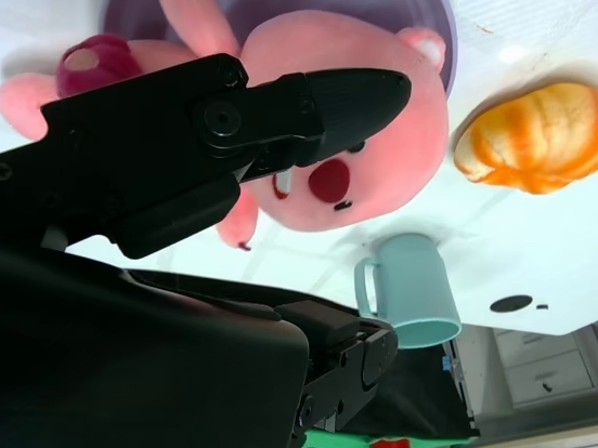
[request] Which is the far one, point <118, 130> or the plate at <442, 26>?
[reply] The plate at <442, 26> is the more distant one.
